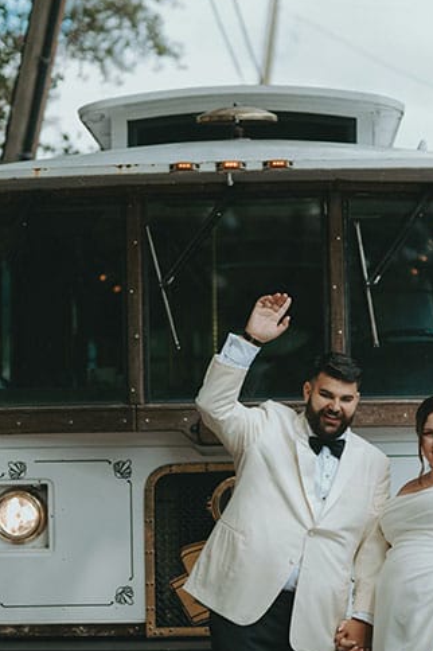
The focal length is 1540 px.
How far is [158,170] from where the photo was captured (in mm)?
6650

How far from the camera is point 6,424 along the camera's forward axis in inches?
273

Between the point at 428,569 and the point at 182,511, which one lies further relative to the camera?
the point at 182,511

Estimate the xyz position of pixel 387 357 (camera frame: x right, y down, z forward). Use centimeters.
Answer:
(77, 14, 694)

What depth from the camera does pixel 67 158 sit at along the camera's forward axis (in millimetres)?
7151

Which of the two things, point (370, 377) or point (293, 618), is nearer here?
point (293, 618)

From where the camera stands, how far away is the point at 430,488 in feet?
18.9

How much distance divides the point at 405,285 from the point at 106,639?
208 centimetres

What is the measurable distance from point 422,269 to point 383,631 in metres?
1.93

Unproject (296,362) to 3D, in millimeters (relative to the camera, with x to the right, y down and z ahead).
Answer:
(362, 167, 6966)

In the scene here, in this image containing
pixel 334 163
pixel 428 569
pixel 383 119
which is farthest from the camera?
pixel 383 119

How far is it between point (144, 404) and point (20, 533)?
0.80 m

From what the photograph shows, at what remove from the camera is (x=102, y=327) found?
7082 mm

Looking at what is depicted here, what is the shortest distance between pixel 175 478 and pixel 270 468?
1102mm

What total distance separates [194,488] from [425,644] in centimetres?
160

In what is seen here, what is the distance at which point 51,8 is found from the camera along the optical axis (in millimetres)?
11440

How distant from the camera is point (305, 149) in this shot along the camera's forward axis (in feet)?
22.7

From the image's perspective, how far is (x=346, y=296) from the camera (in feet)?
22.8

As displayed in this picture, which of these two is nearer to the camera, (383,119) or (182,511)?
(182,511)

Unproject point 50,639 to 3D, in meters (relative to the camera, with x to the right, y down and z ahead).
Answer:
(-0.74, 1.40, 6.85)

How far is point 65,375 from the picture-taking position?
23.1ft

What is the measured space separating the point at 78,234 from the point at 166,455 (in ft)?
3.61

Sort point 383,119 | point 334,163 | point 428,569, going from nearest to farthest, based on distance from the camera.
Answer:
point 428,569 < point 334,163 < point 383,119
